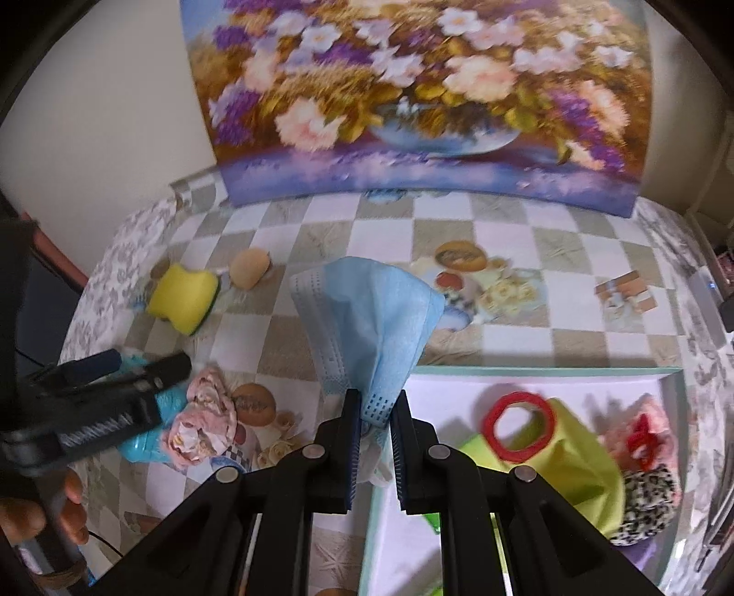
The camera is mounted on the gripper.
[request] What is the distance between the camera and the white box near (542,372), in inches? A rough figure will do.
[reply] 7in
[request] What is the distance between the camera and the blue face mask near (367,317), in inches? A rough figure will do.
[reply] 4in
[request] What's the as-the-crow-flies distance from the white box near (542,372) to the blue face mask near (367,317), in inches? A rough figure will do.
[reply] 6in
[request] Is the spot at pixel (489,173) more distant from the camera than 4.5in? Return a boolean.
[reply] true
